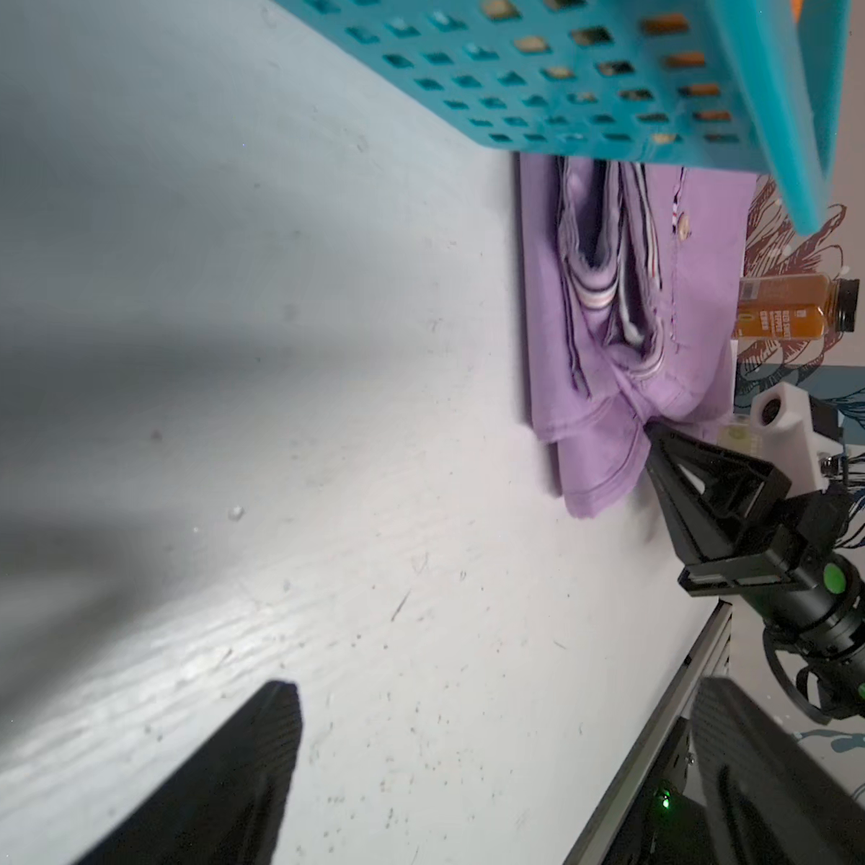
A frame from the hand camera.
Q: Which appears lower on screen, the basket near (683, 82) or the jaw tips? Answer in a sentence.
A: In the picture, the jaw tips appear lower than the basket near (683, 82).
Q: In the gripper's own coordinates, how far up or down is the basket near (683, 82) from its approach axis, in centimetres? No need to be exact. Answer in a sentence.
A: In gripper coordinates, the vertical correction needed to align with the basket near (683, 82) is 10 centimetres up.
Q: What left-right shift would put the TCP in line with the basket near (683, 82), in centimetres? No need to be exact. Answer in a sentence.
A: Measured sideways from the fingers, the position of the basket near (683, 82) is 4 centimetres right.
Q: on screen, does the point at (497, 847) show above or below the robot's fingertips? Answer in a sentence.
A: In the image, the point at (497, 847) is below the robot's fingertips.
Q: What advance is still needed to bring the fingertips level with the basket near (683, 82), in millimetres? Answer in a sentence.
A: The forward distance from the fingertips along the tool axis to the basket near (683, 82) is 54 millimetres.
